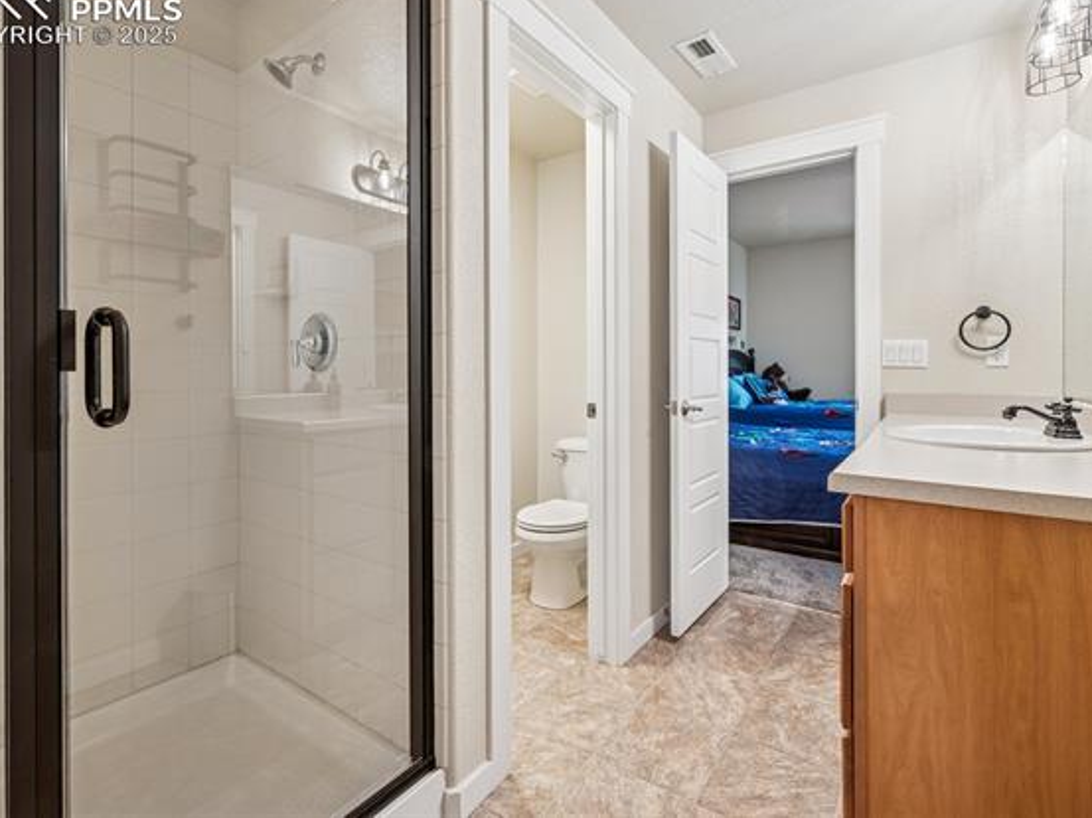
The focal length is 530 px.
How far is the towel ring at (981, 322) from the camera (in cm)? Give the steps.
Endpoints: (956, 329), (1013, 329)
Actual span ≈ 21.5 cm
Span in pixels = 1013 − 956 = 57 px
Distance from the camera = focal length × actual span / span in pixels = 530 × 21.5 / 57 = 199.9 cm
